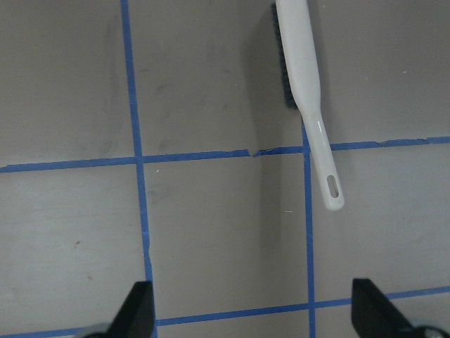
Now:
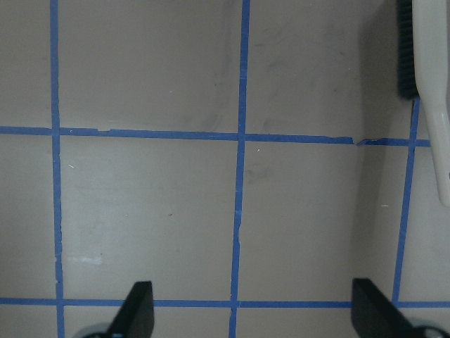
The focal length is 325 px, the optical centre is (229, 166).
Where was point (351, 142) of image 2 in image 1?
[248, 154]
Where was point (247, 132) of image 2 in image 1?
[144, 154]
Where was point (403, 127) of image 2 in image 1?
[295, 135]
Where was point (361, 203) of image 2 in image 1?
[264, 211]
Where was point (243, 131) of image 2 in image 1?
[140, 154]
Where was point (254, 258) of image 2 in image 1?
[167, 276]
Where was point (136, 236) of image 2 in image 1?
[46, 267]
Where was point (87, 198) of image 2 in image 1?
out of view
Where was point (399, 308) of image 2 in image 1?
[317, 308]
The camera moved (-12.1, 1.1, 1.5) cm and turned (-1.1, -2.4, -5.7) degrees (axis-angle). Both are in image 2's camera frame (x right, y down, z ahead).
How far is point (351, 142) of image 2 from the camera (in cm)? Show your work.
Same point in image 1: (248, 154)
Lens distortion: small
Without the rotation = (248, 154) rotated by (1.1, 2.4, 5.7) degrees = (263, 150)
Parallax in x = 263 - 351 = -88 px
Pixels from centre = 263 - 229 = 34 px
Depth = (focal length * move right - pixels from centre * move ahead) / parallax = (325 * (-12.1) - 34 * 1.5) / (-88) = (-3932.5 - 51) / (-88) = -3983.5 / (-88) = 45.3 cm
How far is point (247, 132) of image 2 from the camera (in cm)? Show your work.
Same point in image 1: (144, 154)
Lens distortion: small
Without the rotation = (144, 154) rotated by (1.1, 2.4, 5.7) degrees = (160, 140)
Parallax in x = 160 - 247 = -87 px
Pixels from centre = 160 - 229 = -69 px
Depth = (focal length * move right - pixels from centre * move ahead) / parallax = (325 * (-12.1) - (-69) * 1.5) / (-87) = (-3932.5 - (-103.5)) / (-87) = -3829 / (-87) = 44.0 cm
